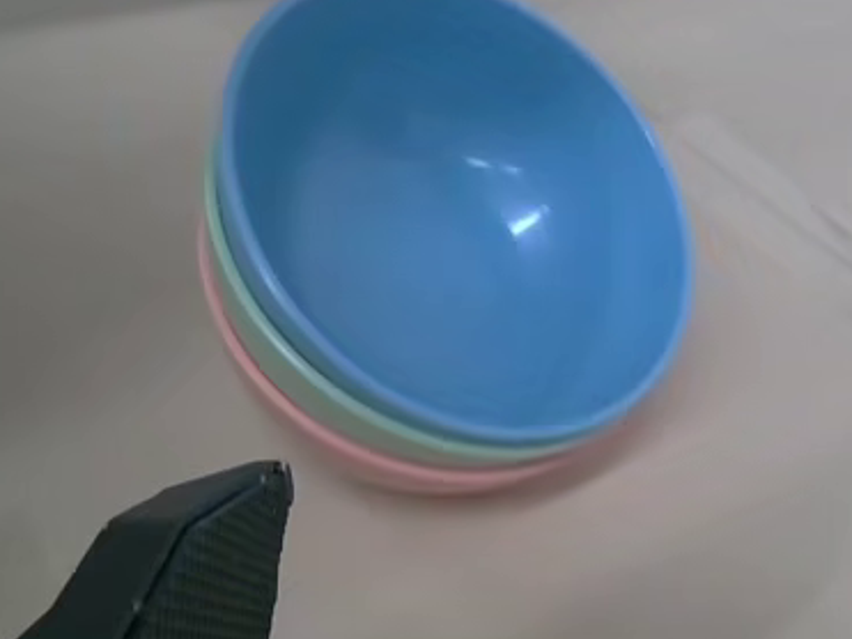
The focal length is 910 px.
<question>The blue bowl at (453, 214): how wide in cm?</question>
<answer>14.3 cm.</answer>
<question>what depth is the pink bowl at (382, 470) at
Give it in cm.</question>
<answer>24.6 cm.</answer>
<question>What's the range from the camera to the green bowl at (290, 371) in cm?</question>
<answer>22.1 cm.</answer>
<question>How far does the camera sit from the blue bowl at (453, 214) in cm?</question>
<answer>30.6 cm.</answer>
